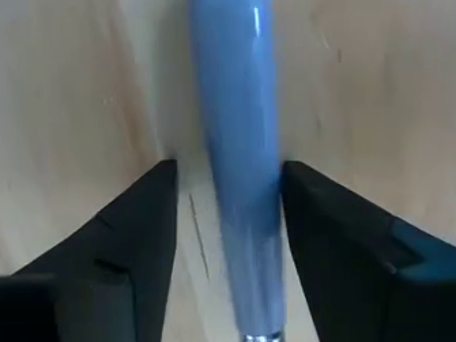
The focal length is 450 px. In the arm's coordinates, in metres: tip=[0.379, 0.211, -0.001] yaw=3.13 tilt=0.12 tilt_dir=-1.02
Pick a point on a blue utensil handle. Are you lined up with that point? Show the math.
Blue utensil handle: at (236, 126)
Spot straight below the gripper: (241, 187)
Offset right in the image ≈ -0.002 m
Offset up in the image ≈ 0.018 m
Image right, in the arm's axes = (cos(yaw), sin(yaw)) = (cos(3.13), sin(3.13)) = (-1.000, 0.012)
Image up, in the arm's axes = (-sin(yaw), cos(yaw)) = (-0.012, -1.000)
Move = offset right * image right + offset up * image up = -0.002 * (-1.000, 0.012) + 0.018 * (-0.012, -1.000) = (0.002, -0.018) m
New position = tip + move = (0.379, 0.211) + (0.002, -0.018) = (0.381, 0.193) m
Distance to move = sqrt(0.002^2 + (-0.018)^2) = 0.018 m
Lined up (within 0.02 m)? 0.018 < 0.02, so yes
